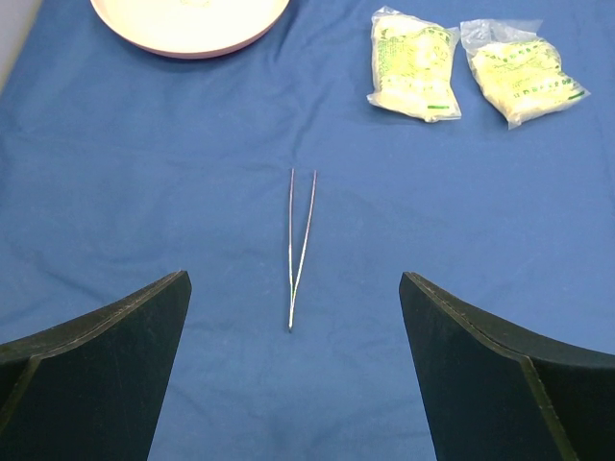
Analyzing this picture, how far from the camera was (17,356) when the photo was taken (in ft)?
0.225

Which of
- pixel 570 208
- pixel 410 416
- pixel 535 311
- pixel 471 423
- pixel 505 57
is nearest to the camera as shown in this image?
pixel 471 423

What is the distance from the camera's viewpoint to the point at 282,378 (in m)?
0.281

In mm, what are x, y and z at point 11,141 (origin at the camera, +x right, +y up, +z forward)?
(-267, 84, 332)

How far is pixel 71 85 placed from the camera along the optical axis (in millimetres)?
351

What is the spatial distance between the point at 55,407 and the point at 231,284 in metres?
0.229

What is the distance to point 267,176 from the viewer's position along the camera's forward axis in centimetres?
33.0

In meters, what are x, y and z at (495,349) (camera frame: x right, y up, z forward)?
(0.038, -0.023, 0.076)

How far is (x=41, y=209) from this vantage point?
1.029 ft

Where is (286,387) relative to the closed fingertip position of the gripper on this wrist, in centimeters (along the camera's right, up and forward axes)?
(-1.1, -9.5, 13.0)

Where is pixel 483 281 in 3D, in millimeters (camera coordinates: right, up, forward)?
(144, -39, 309)

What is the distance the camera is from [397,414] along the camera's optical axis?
276 mm

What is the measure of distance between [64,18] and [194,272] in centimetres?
30.7

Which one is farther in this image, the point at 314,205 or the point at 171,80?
the point at 171,80

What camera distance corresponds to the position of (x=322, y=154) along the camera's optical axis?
0.339 m

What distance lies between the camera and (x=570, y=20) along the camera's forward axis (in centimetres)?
40.5

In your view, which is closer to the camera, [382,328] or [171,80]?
[382,328]

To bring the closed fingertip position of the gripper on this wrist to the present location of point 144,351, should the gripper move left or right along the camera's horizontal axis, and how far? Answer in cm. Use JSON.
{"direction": "left", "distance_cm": 4.3}

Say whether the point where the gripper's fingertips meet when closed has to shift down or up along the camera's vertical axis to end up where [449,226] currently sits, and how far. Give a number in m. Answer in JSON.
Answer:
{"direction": "up", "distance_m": 0.026}

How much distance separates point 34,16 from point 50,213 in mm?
239

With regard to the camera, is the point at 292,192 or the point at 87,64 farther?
the point at 87,64

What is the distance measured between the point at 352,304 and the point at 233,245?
0.355 feet

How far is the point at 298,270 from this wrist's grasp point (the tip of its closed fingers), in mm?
158

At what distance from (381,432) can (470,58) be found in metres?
0.348

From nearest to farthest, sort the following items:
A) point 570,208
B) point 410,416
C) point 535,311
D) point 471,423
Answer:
1. point 471,423
2. point 410,416
3. point 535,311
4. point 570,208

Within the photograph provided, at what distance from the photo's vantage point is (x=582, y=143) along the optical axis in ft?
1.165

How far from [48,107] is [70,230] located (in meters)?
0.127
